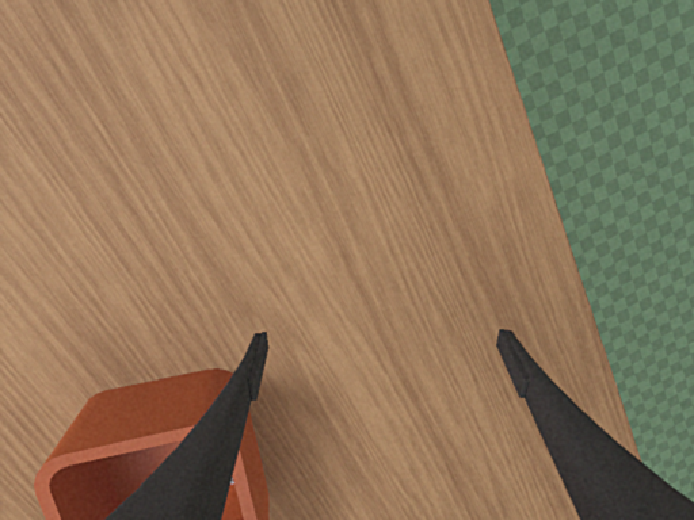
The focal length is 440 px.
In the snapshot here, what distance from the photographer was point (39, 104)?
8.08 inches

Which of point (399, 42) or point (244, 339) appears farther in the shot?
point (244, 339)

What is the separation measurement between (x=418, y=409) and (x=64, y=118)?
10.04 inches

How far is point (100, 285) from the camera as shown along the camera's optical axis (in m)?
0.231

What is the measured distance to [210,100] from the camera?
21.7 cm

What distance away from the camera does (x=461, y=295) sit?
269 mm

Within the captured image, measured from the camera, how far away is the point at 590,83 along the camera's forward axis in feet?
3.666

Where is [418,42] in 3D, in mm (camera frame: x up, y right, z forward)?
(112, 37, 227)

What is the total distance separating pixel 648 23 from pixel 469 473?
127.9 centimetres

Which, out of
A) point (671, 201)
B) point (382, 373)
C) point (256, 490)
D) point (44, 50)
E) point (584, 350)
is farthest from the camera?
point (671, 201)

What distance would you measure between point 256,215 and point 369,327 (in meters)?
0.093

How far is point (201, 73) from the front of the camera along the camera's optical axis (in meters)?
0.213

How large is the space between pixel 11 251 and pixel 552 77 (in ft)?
3.928

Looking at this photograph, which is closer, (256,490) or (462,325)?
(256,490)

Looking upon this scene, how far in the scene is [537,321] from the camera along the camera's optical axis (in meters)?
0.283

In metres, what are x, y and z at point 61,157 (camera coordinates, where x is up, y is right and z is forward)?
(0.049, -0.138, 0.212)

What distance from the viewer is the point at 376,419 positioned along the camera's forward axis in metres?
0.281
